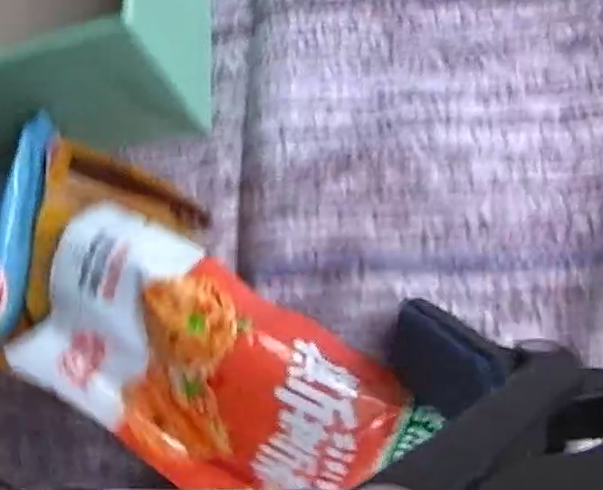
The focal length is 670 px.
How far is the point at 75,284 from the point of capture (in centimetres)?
15.8

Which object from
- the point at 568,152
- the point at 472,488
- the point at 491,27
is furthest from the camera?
the point at 491,27

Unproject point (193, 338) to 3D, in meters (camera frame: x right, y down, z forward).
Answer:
(-0.024, 0.021, 0.149)

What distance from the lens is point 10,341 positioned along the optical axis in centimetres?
16.1

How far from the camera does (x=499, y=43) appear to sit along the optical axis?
19.1 centimetres

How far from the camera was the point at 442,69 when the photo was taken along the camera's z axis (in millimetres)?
192

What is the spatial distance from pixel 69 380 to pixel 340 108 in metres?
0.11

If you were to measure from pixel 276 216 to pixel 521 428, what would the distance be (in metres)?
0.12

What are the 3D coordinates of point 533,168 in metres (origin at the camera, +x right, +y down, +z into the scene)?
(0.064, -0.019, 0.175)

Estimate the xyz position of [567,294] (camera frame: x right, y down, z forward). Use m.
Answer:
(0.067, 0.014, 0.161)

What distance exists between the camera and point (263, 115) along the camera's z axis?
0.20 m

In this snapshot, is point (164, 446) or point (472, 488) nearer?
point (472, 488)

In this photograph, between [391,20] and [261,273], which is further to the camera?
[391,20]

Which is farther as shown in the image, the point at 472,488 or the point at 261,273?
the point at 261,273

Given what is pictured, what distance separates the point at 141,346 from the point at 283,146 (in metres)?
0.07

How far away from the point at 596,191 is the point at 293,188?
0.273 ft

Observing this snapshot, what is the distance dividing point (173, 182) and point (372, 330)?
7.7 centimetres

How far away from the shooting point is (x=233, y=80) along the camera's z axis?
0.683 feet

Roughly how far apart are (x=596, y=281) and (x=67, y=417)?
0.486 ft

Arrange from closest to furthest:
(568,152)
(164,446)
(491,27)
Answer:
1. (164,446)
2. (568,152)
3. (491,27)

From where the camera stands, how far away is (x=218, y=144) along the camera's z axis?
201mm

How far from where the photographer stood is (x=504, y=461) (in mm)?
72

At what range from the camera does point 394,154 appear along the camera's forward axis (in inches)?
7.20
